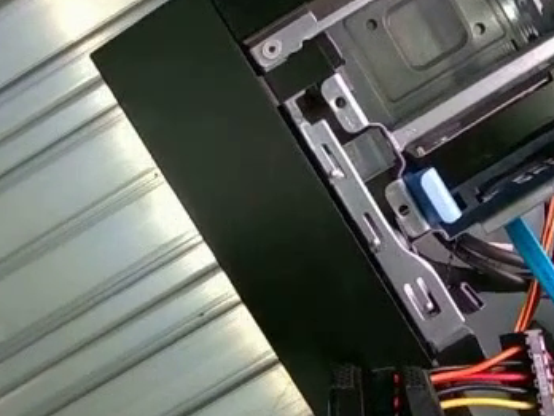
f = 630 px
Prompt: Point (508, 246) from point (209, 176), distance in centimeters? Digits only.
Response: 15.6

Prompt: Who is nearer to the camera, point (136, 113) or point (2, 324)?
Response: point (136, 113)

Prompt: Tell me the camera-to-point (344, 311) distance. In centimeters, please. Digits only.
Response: 17.1

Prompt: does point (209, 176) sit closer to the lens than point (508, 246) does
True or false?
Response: true

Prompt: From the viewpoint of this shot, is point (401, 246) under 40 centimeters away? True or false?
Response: true

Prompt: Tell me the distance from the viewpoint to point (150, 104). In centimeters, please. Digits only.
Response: 16.7

